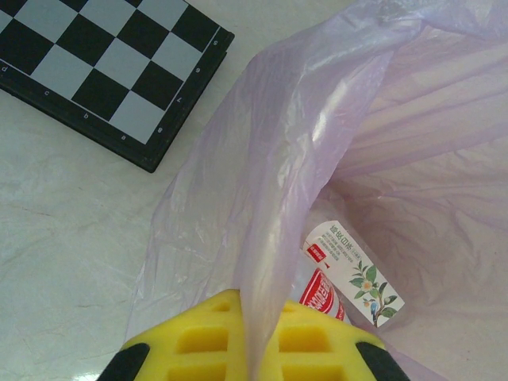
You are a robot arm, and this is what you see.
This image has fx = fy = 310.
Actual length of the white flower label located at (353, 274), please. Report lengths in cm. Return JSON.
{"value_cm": 11.6}
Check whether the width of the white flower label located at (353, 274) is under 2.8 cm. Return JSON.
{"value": false}
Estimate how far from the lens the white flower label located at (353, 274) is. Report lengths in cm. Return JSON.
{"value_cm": 29.7}
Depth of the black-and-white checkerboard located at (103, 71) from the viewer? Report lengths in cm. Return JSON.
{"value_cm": 30.9}
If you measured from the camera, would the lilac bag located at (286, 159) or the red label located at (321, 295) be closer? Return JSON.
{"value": "lilac bag"}
